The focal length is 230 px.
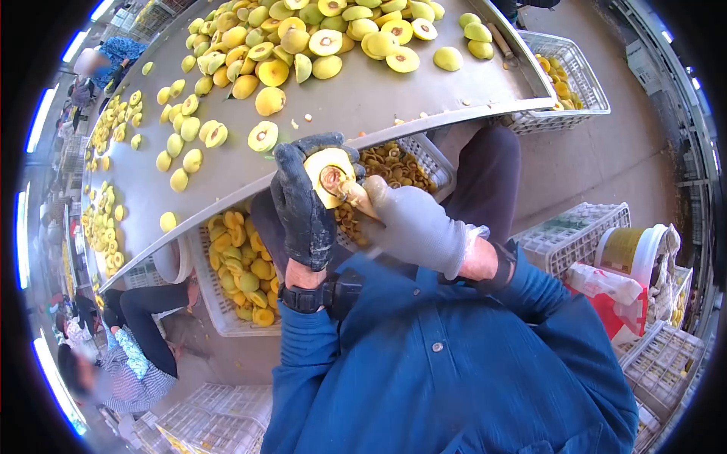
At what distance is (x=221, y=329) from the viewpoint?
0.631 meters

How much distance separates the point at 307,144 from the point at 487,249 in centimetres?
22.3

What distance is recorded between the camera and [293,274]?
0.815 ft

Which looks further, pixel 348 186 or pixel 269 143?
pixel 269 143

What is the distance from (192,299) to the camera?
0.837 meters

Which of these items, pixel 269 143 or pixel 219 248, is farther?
pixel 219 248

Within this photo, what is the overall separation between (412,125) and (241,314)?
2.658ft

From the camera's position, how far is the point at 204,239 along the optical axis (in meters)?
0.674

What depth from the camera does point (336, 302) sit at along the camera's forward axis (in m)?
0.281

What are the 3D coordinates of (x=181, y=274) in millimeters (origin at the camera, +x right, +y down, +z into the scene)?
(-723, 152, 642)

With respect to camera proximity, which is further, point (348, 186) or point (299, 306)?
point (299, 306)

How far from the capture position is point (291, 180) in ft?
0.642

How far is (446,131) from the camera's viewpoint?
1.683ft

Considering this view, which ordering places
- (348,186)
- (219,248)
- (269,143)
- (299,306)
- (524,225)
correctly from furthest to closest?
1. (524,225)
2. (219,248)
3. (269,143)
4. (299,306)
5. (348,186)

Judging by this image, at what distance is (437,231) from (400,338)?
0.457ft

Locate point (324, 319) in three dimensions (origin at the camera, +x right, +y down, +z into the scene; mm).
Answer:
(-66, 113, 289)

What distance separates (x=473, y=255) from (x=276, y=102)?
0.460 meters

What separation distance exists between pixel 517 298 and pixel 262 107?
0.558 m

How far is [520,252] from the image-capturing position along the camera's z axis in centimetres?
24.6

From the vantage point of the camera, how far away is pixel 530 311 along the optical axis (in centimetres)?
23.8

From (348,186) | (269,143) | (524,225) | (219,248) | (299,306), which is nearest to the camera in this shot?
(348,186)

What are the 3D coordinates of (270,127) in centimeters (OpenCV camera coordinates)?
(-20.4, -21.0, 39.2)

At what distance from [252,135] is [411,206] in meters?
0.376
